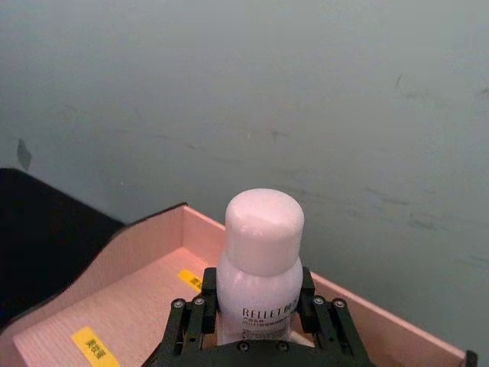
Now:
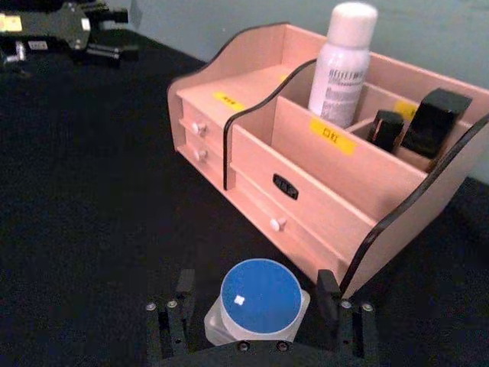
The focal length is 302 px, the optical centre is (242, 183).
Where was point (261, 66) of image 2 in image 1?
[156, 256]
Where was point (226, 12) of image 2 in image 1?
[123, 167]
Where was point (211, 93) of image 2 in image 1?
[71, 333]
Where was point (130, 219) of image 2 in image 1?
out of view
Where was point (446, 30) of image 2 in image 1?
[361, 216]
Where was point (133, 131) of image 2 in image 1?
out of view
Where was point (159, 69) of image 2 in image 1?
[38, 233]
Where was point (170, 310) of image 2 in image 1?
on the gripper
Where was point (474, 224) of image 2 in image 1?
out of view
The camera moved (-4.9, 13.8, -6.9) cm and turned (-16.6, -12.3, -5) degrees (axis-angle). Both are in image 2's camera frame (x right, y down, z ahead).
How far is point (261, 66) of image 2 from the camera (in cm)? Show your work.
Same point in image 1: (156, 256)
Lens distortion: small
Without the rotation = (156, 256) rotated by (16.6, 12.3, 5) degrees = (223, 161)
Shift in y = 161 - 66 = 95 px
Pixels from centre = 161 - 183 = -22 px
Depth = (focal length * move down - pixels from centre * move ahead) / shift = (302 * 13.8 - (-22) * (-6.9)) / 95 = (4167.6 - 151.8) / 95 = 4015.8 / 95 = 42.3 cm
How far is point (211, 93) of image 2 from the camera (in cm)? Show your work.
Same point in image 1: (71, 333)
Lens distortion: small
Without the rotation = (71, 333) rotated by (16.6, 12.3, 5) degrees = (152, 217)
Shift in y = 217 - 93 = 124 px
Pixels from centre = 217 - 183 = 34 px
Depth = (focal length * move down - pixels from centre * move ahead) / shift = (302 * 13.8 - 34 * (-6.9)) / 124 = (4167.6 - (-234.6)) / 124 = 4402.2 / 124 = 35.5 cm
